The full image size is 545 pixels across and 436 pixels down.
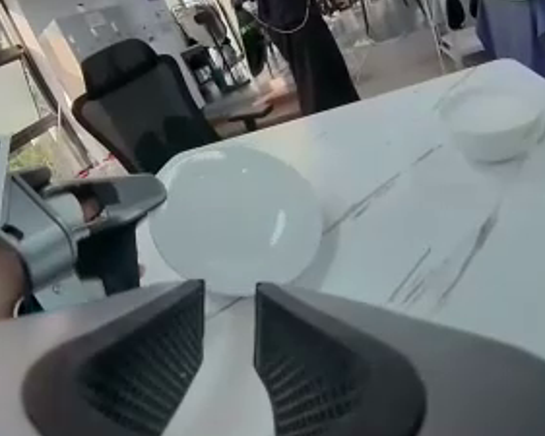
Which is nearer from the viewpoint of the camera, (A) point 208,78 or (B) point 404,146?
(B) point 404,146

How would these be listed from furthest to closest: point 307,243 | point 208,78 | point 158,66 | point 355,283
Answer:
point 208,78 > point 158,66 > point 307,243 > point 355,283

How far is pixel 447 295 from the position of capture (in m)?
0.190

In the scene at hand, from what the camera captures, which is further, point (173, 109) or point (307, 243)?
point (173, 109)

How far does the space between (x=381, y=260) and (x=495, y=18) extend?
178.6cm

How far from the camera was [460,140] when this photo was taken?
0.247 meters

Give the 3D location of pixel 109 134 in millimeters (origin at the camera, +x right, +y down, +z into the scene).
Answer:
(-651, -311, 1026)

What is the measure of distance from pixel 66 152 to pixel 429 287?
3460 mm

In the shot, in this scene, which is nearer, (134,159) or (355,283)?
(355,283)

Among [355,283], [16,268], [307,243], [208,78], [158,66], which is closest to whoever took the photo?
[16,268]

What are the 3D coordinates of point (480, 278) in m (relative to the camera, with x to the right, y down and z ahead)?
(0.140, 0.046, 0.187)

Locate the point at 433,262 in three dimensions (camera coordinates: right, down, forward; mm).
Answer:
(118, 37, 213)

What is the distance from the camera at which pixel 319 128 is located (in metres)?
0.463

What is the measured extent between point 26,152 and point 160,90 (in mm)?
2248

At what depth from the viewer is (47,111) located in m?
2.414

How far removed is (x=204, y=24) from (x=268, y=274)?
3879 millimetres

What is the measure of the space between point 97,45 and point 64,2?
865 mm

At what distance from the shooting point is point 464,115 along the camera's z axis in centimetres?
25.5

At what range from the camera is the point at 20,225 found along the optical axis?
122 mm

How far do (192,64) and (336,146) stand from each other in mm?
4170

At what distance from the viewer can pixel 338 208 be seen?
0.302m

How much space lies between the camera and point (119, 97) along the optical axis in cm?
102.4

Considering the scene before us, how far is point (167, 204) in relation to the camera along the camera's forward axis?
241 millimetres
